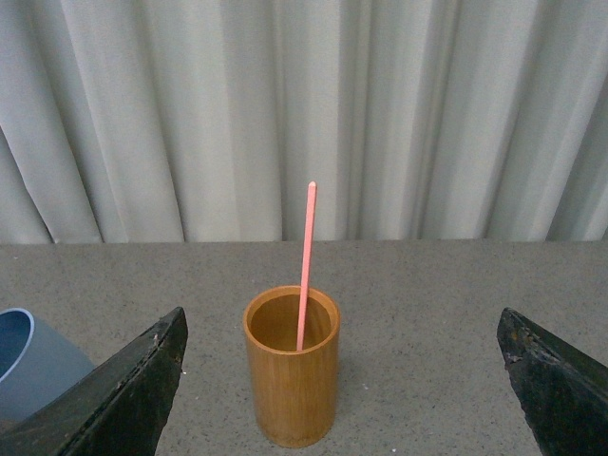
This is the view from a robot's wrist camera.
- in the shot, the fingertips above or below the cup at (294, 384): above
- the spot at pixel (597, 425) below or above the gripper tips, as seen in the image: below
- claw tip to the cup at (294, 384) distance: 22.1 cm
